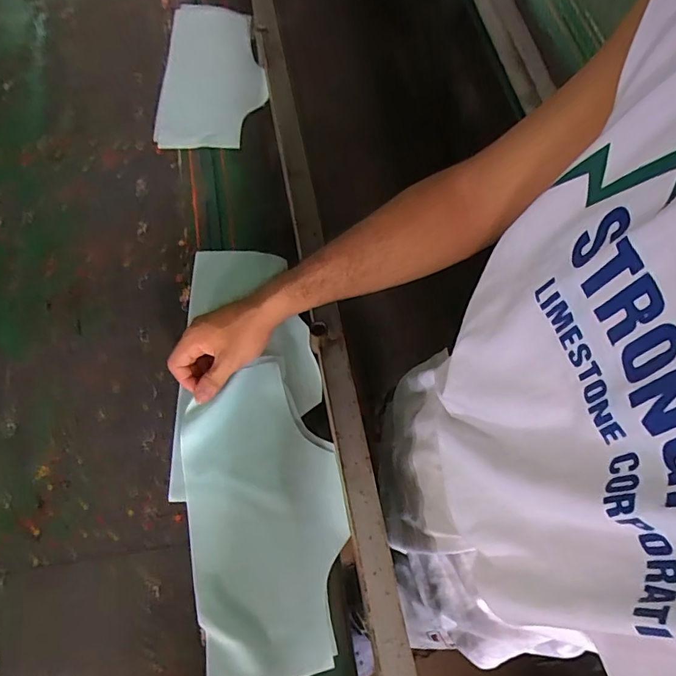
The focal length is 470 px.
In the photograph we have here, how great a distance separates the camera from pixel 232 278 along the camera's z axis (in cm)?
65.2

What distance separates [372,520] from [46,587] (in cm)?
33.3

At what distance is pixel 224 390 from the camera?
0.527 meters

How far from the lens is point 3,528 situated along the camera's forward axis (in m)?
0.469

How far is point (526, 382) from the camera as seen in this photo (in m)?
0.319

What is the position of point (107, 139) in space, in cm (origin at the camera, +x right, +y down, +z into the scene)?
(-34.2, -29.2, 72.2)

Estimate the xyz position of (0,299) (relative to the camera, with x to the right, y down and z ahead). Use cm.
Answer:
(-41.7, -4.6, 58.6)

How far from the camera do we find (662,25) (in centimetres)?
23.4

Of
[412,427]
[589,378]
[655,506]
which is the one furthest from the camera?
[412,427]

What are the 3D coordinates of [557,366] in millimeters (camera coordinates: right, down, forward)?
(137, 18, 292)

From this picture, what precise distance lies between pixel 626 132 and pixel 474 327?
0.537 feet

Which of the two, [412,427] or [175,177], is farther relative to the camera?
[175,177]

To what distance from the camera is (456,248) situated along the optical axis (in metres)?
0.455

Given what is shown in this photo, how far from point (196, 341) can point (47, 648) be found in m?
0.322

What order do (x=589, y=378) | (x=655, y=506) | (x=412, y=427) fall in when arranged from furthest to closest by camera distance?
(x=412, y=427), (x=589, y=378), (x=655, y=506)

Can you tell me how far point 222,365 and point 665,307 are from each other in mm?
397

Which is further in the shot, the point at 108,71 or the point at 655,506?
the point at 108,71

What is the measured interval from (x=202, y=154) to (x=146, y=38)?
22.1 centimetres

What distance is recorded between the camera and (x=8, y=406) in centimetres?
52.8

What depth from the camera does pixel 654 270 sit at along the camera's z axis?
22.3 cm

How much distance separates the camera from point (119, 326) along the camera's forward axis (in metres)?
0.575

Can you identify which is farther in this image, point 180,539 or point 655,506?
point 180,539

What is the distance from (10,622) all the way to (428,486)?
42.6cm
